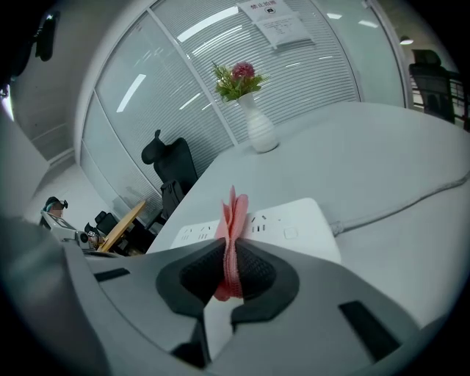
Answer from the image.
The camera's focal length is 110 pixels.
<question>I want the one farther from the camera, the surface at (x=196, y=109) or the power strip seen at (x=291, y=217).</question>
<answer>The surface at (x=196, y=109) is further away.</answer>
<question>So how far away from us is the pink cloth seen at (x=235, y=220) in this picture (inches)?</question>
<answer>Its depth is about 4.2 in.</answer>
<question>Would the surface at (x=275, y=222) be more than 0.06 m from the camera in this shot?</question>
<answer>yes</answer>
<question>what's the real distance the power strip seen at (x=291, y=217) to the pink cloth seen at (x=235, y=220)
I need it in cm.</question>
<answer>Best guess: 6.0 cm.</answer>
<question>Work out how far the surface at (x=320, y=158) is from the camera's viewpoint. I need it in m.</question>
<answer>0.201 m, roughly.</answer>
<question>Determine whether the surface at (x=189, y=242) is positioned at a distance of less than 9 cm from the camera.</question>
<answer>no</answer>
